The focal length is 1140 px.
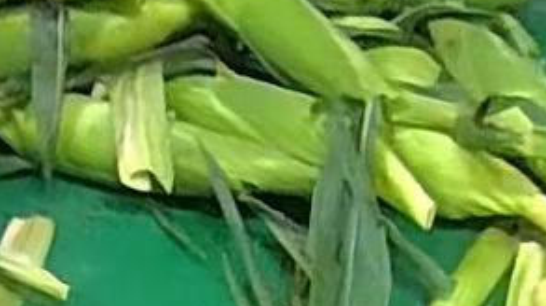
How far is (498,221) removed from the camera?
2.591ft

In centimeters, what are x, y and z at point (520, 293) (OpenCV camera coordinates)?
(17.3, 9.8, 78.8)

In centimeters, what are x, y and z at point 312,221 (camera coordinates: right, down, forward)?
(2.6, 4.5, 76.1)

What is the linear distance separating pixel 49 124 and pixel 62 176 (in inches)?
1.53

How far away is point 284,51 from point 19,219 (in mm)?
220

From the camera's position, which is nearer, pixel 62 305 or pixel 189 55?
pixel 62 305

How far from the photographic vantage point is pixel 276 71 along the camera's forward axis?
82.9 cm

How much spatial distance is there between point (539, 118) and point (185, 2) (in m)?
0.274

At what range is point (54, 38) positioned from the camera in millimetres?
825

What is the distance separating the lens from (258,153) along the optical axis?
2.592ft

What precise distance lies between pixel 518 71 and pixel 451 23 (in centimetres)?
6.4

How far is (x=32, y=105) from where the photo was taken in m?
0.831

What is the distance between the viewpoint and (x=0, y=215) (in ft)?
2.644

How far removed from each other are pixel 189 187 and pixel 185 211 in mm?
19

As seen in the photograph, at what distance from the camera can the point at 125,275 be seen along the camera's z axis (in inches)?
30.70

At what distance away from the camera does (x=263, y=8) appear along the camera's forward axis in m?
0.819

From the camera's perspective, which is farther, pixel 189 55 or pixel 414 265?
pixel 189 55

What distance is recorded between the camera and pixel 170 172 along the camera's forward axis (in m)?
0.787

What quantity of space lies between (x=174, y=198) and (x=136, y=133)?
5.4 cm

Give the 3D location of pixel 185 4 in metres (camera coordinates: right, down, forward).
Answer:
(-0.065, -0.110, 0.847)
